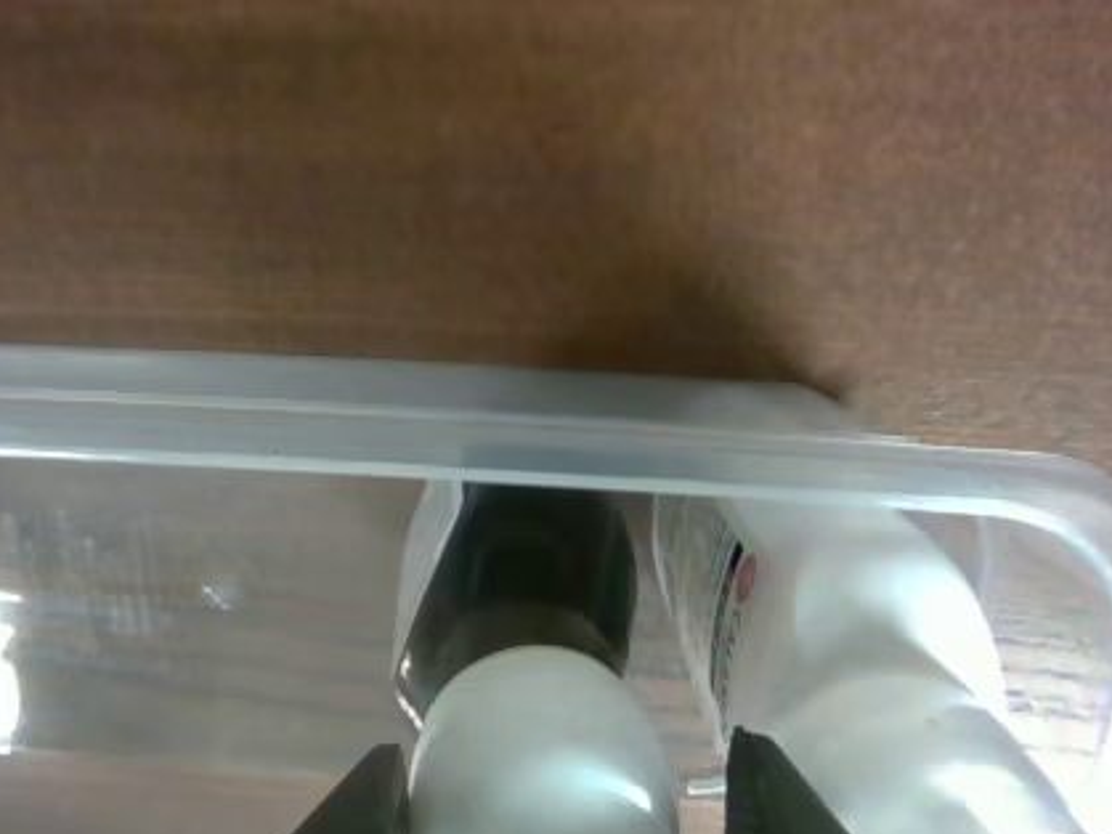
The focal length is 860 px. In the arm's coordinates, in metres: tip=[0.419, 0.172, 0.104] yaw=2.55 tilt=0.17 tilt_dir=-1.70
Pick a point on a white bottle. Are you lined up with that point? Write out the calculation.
White bottle: pixel (834, 628)
Going straight down, the gripper lands at: (532, 791)
Gap right in the image: about 0.038 m
Gap up in the image: about 0.008 m
Image right, in the arm's axes = (cos(yaw), sin(yaw)) = (cos(2.55), sin(2.55)) = (-0.830, 0.558)
Image up, in the arm's axes = (-sin(yaw), cos(yaw)) = (-0.558, -0.830)
Move = gap right * image right + gap up * image up = 0.038 * (-0.830, 0.558) + 0.008 * (-0.558, -0.830) = (-0.036, 0.015) m
Target = tip + move = (0.419, 0.172) + (-0.036, 0.015) = (0.383, 0.187) m
Distance to move = sqrt((-0.036)^2 + 0.015^2) = 0.039 m
Lined up (within 0.02 m)? 0.039 >= 0.02, so no
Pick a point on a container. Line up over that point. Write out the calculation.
Container: pixel (49, 545)
Going straight down, the gripper lands at: (532, 791)
Gap right in the image: about -0.136 m
Gap up in the image: about -0.019 m (measured parallel to the ground, though from here the point appears above the landing spot)
Image right, in the arm's axes = (cos(yaw), sin(yaw)) = (cos(2.55), sin(2.55)) = (-0.830, 0.558)
Image up, in the arm's axes = (-sin(yaw), cos(yaw)) = (-0.558, -0.830)
Move = gap right * image right + gap up * image up = -0.136 * (-0.830, 0.558) + (-0.019) * (-0.558, -0.830) = (0.123, -0.060) m
Target = tip + move = (0.419, 0.172) + (0.123, -0.060) = (0.542, 0.112) m
Distance to move = sqrt(0.123^2 + (-0.060)^2) = 0.137 m
Already lined up (within 0.02 m)? 0.137 >= 0.02, so no
